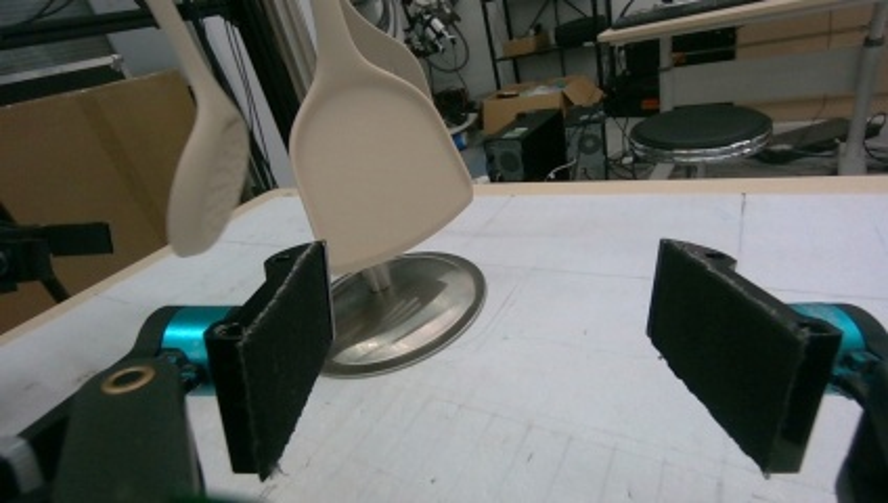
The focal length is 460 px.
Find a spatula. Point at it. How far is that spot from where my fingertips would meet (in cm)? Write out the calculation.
Where the fingertips would meet: pixel (480, 277), depth: about 11.2 cm
Spatula: pixel (380, 172), depth: about 25.6 cm
Forward = object depth - fingertip depth = 25.6 - 11.2 = 14.4 cm
Right of the fingertips: about -4.5 cm
Down from the fingertips: about -5.0 cm
Straight-line distance = sqrt(forward^2 + right^2 + down^2) = sqrt(14.4^2 + (-4.5)^2 + (-5.0)^2) = 15.9 cm
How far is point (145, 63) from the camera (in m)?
2.119
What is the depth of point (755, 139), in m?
1.016
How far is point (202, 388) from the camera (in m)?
0.070
